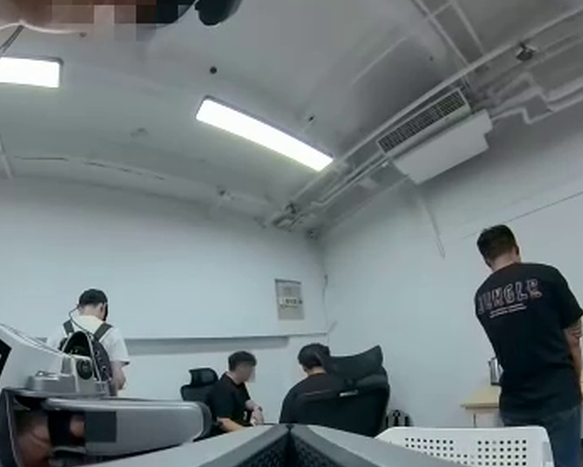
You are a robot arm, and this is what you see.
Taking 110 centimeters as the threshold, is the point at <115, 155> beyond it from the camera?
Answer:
Yes.
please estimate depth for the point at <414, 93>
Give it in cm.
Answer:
Maybe 243 centimeters.
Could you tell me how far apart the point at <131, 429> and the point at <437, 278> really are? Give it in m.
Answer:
2.98 meters or so.
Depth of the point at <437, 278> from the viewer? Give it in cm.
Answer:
About 253 centimeters from the camera.
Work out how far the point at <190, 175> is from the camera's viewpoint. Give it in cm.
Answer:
About 268 centimeters.
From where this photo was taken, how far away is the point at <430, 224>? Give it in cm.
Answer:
Looks like 274 centimeters.
